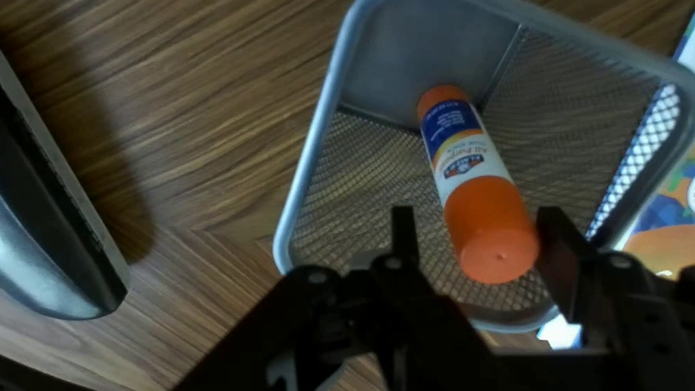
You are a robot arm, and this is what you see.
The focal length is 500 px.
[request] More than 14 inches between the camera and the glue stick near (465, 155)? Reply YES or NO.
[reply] NO
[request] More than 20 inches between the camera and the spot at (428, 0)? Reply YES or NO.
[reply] NO
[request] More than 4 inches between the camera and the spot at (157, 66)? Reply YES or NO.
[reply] YES
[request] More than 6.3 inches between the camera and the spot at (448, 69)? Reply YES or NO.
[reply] YES
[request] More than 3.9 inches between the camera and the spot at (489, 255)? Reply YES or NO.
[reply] YES
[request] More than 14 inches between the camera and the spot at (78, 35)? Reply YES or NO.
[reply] NO
